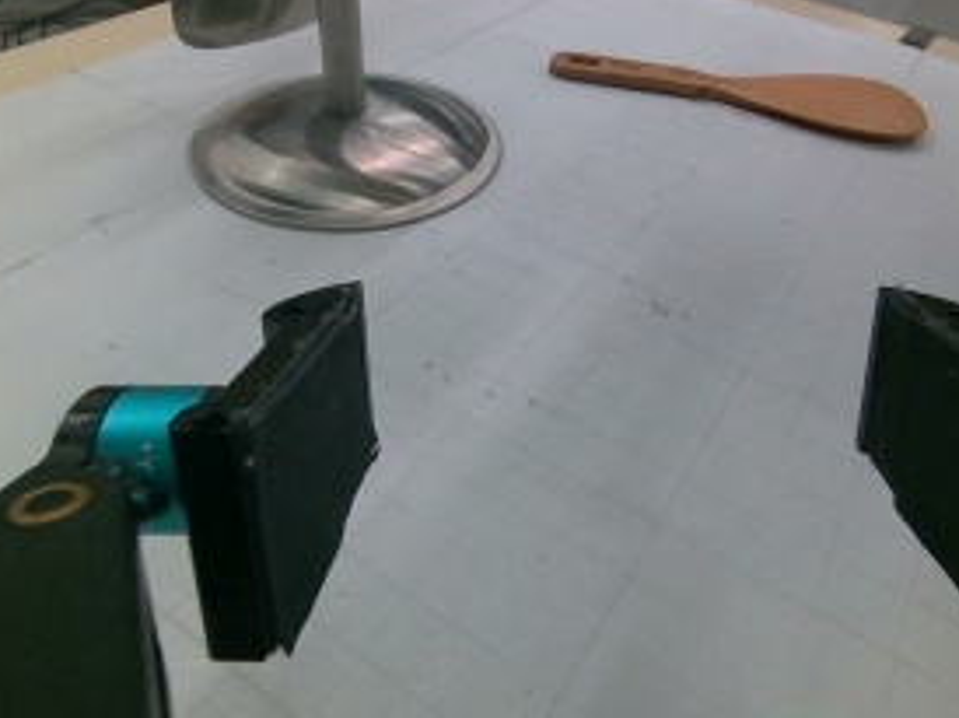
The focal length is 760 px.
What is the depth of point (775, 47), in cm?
52.5
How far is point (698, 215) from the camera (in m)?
0.358
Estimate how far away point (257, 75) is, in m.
0.420
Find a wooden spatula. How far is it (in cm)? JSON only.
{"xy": [855, 106], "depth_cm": 44.6}
